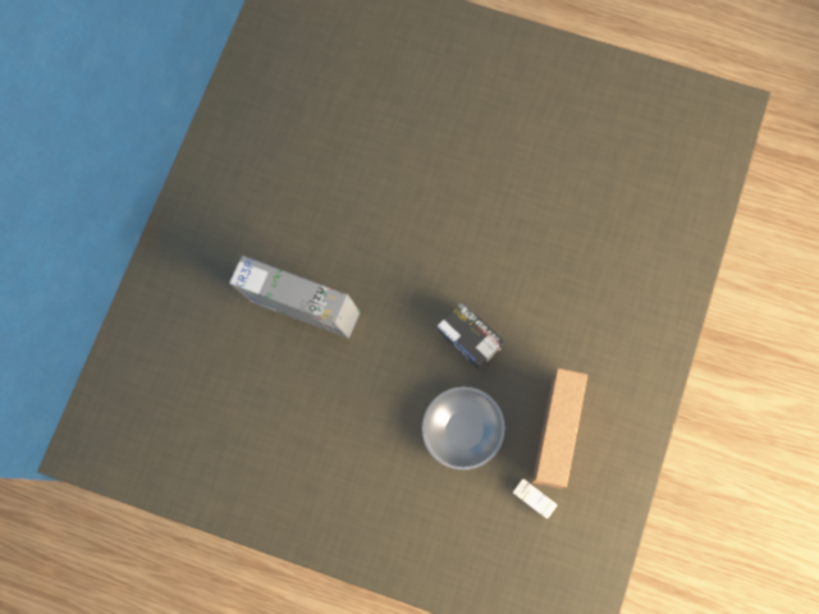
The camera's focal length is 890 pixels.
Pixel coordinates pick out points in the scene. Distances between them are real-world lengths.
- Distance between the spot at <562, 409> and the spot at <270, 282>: 40.1 cm
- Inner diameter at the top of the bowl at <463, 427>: 10.1 cm
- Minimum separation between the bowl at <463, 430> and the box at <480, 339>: 2.8 cm
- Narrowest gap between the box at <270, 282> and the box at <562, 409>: 27.9 cm
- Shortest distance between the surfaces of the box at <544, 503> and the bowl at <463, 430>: 4.8 cm
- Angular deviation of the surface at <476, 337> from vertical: 90 deg
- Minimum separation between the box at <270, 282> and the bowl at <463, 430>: 14.8 cm
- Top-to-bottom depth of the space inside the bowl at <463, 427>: 2.7 cm
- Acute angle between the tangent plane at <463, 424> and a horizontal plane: 0 deg
